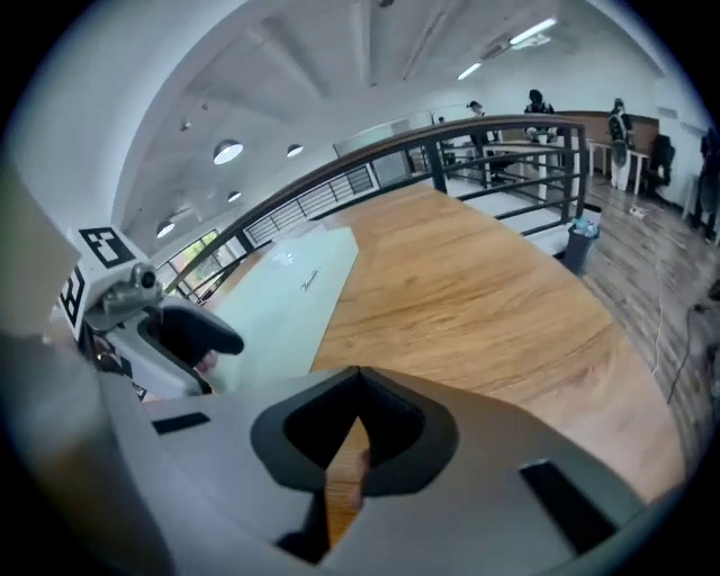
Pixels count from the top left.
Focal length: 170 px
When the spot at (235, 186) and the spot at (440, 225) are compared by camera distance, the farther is the spot at (235, 186).
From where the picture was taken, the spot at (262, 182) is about 5.53 m away.
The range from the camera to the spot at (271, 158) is 4.97 m.
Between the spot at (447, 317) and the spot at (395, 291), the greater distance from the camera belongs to the spot at (395, 291).
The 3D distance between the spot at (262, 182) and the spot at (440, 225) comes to 7.60 m.
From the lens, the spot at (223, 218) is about 5.45 m away.
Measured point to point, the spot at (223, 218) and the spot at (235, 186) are 1.39 m apart.
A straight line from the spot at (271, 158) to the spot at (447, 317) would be 7.47 m long.
